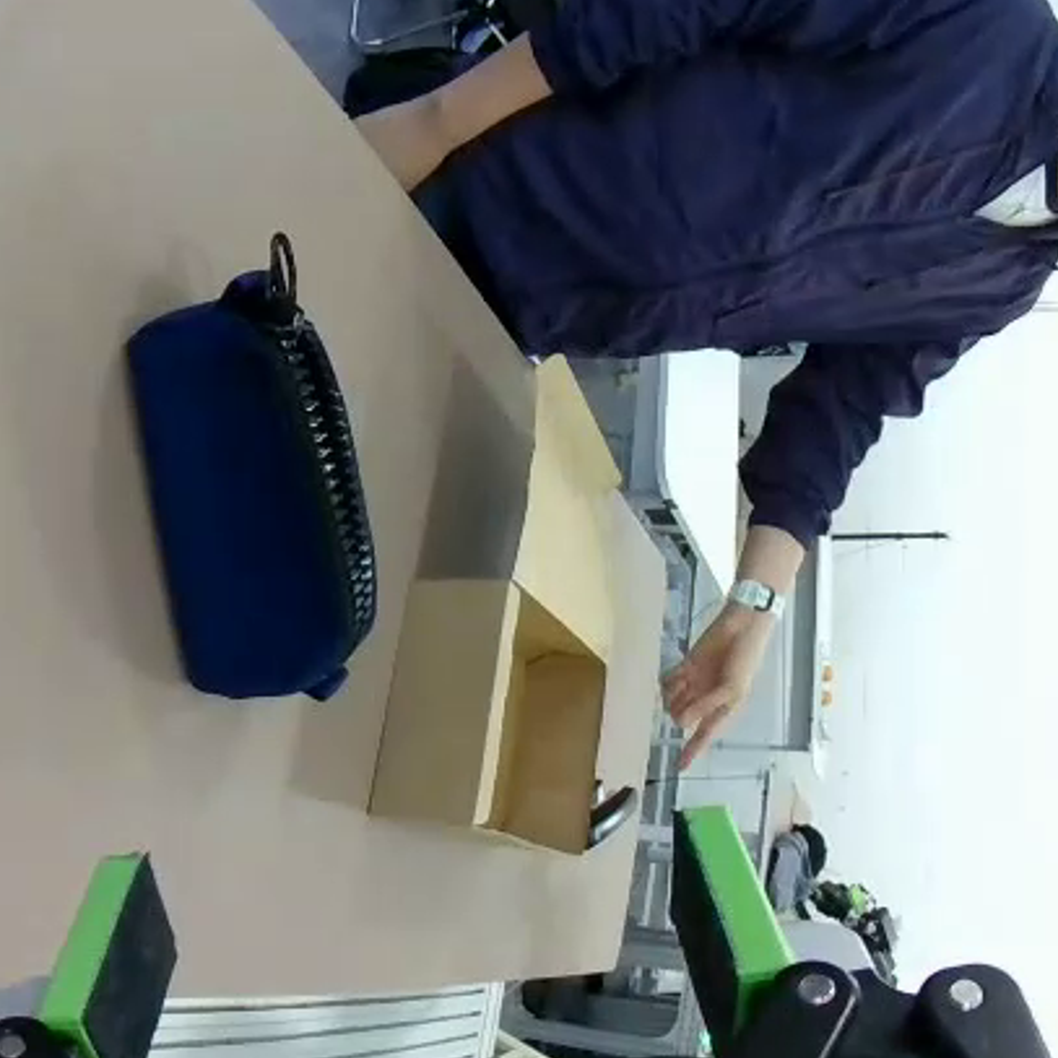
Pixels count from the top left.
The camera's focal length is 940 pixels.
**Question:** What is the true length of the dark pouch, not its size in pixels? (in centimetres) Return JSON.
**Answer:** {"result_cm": 20.2}

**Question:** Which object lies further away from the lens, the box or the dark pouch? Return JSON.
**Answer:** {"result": "box"}

